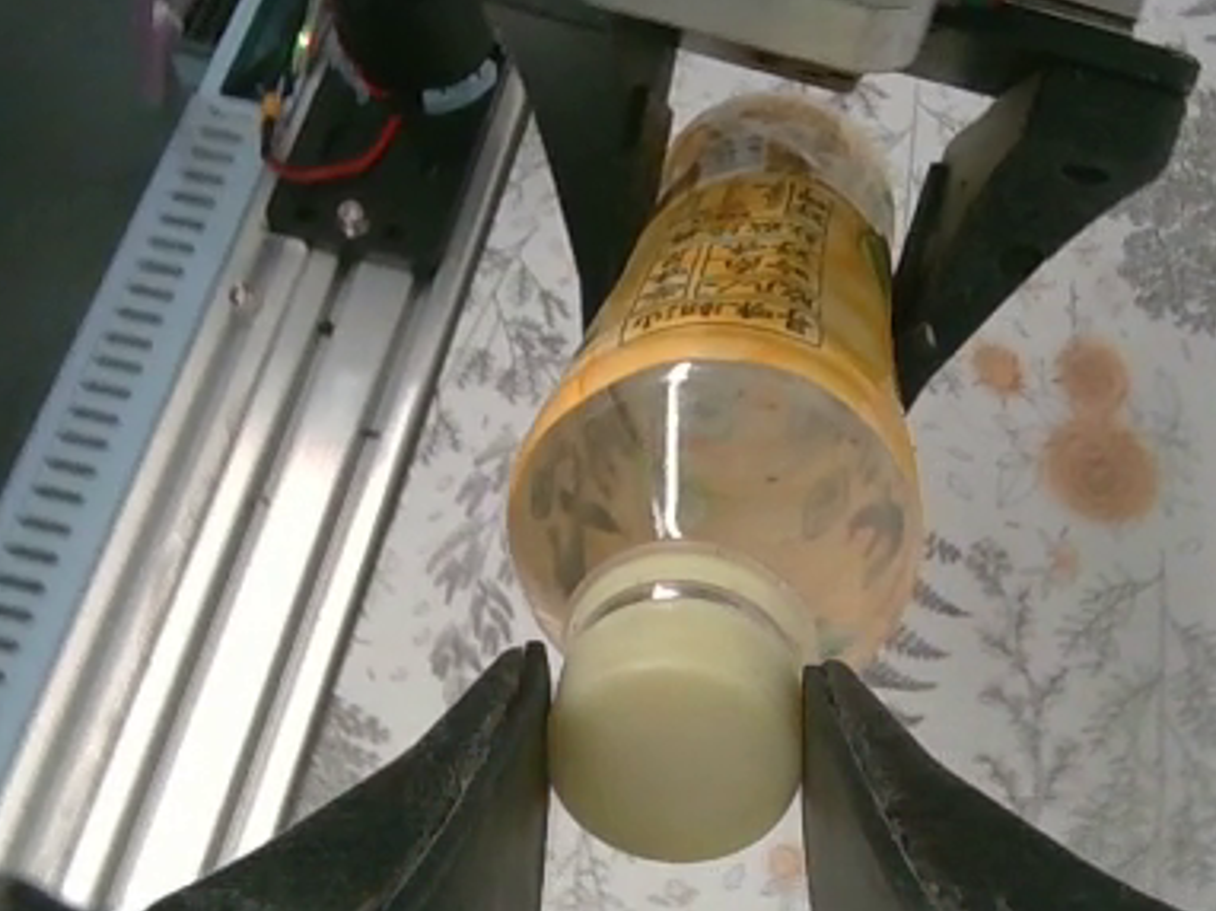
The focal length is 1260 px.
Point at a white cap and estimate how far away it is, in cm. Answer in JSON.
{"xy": [692, 641], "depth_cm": 13.8}
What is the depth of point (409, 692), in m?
0.43
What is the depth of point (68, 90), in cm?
50.9
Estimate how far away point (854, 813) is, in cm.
10.2
